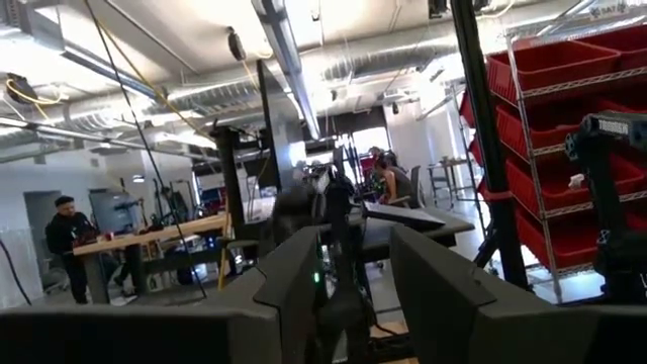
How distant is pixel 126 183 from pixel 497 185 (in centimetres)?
545.4

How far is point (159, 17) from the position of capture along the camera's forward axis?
11.146 feet

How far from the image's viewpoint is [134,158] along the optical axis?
501.9 cm

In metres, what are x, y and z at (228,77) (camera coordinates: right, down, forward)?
(-1.321, -1.466, 4.439)

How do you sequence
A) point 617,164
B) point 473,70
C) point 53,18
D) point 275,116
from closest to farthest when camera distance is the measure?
point 473,70 → point 275,116 → point 617,164 → point 53,18

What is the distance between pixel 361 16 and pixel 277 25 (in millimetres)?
1397

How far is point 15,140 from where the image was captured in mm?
4460

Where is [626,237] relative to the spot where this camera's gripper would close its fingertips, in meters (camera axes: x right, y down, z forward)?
(0.610, 0.088, 0.559)

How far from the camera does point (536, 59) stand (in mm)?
2043

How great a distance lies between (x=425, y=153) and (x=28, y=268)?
6091 mm

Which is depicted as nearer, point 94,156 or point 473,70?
point 473,70

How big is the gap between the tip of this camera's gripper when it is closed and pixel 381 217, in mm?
1026

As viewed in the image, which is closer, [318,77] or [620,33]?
[620,33]

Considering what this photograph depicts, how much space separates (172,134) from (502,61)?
463.6cm

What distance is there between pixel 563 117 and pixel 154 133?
517.4 cm

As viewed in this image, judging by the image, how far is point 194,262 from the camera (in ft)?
10.042

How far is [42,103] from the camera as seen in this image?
13.216 feet

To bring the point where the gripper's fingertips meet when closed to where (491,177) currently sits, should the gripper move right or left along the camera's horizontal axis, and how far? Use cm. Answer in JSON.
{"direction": "right", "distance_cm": 35.1}

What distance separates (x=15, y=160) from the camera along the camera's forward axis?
454.0cm

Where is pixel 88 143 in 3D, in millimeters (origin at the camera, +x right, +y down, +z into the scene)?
(-3665, -650, 4998)

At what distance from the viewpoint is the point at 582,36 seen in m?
2.078

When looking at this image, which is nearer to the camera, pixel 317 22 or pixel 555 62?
pixel 555 62

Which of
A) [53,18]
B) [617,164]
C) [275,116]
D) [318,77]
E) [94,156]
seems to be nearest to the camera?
[275,116]

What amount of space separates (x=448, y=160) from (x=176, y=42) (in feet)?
14.201

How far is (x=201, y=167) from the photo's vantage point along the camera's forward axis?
5190 millimetres

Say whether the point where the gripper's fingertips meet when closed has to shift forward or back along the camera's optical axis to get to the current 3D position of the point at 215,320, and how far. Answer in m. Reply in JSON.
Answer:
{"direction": "back", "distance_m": 0.076}

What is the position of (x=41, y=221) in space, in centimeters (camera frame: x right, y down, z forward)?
(-398.1, 51.5, 453.5)
